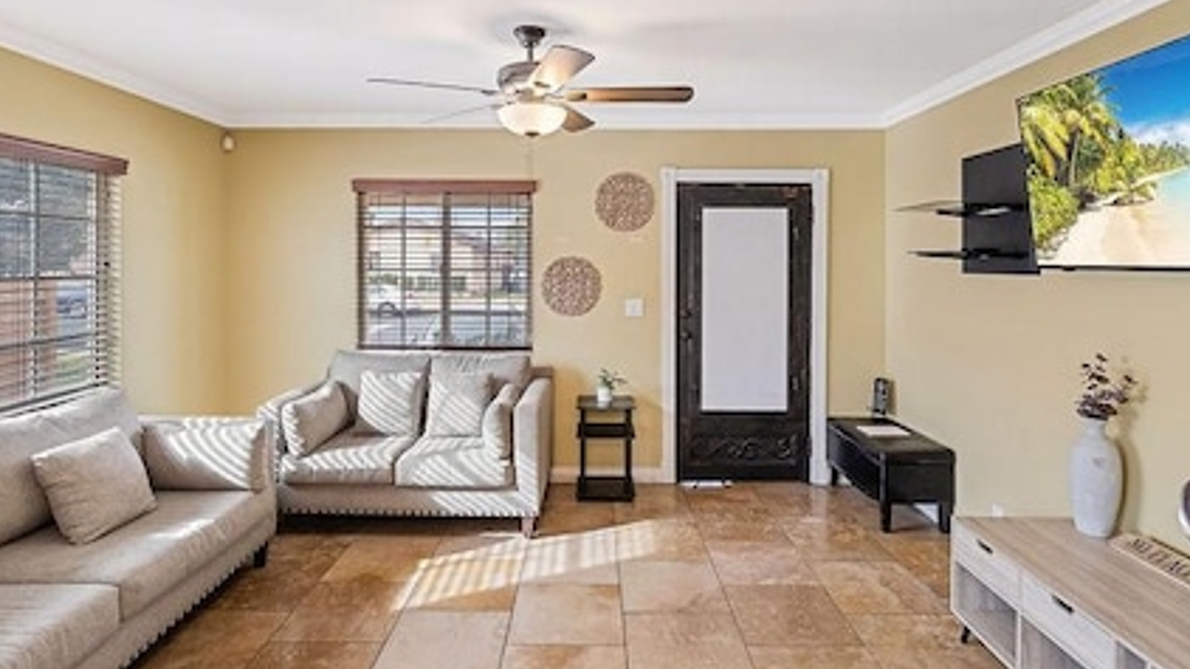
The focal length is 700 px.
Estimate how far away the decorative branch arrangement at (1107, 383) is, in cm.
266.8
